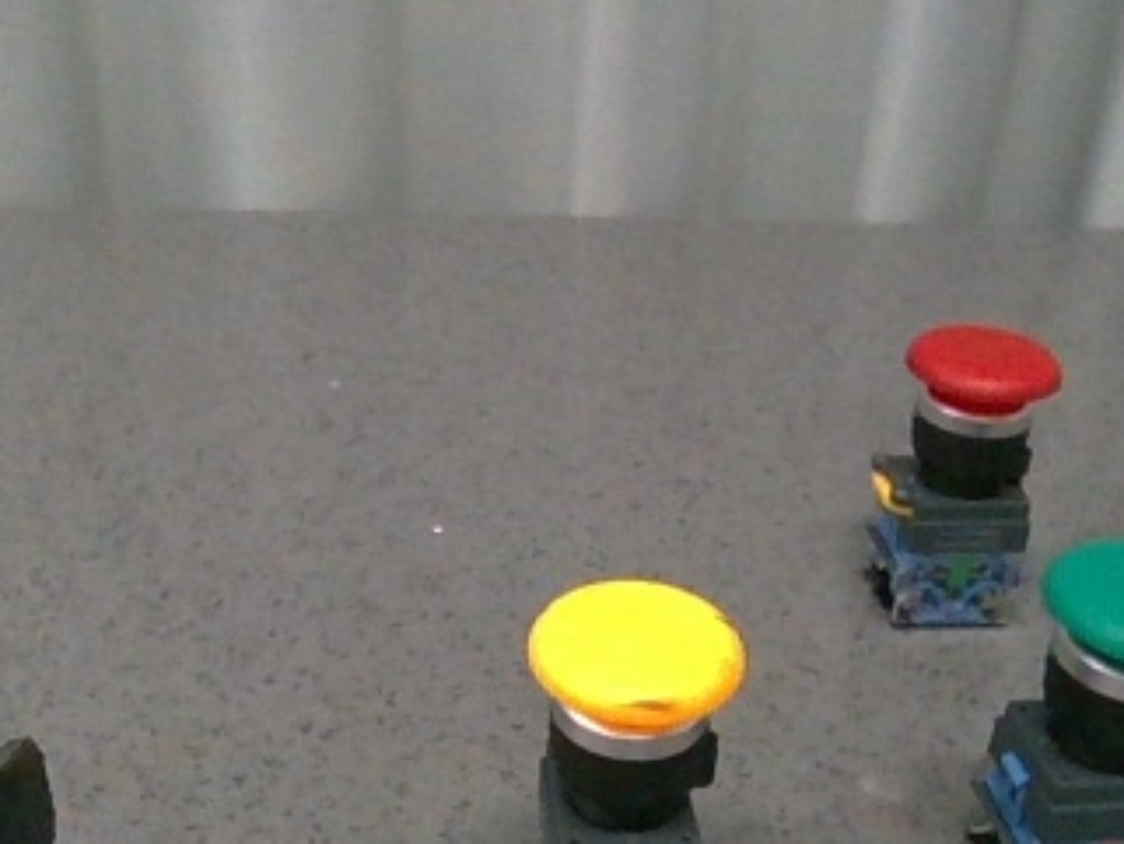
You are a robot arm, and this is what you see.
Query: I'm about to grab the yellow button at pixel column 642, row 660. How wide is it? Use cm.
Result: 3.7
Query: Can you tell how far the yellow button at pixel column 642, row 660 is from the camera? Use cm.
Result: 24.4
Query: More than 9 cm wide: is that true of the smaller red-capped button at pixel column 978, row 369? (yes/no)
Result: no
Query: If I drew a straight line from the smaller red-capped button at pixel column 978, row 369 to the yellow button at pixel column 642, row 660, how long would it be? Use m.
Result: 0.152
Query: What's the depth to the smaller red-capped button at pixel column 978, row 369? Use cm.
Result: 34.7
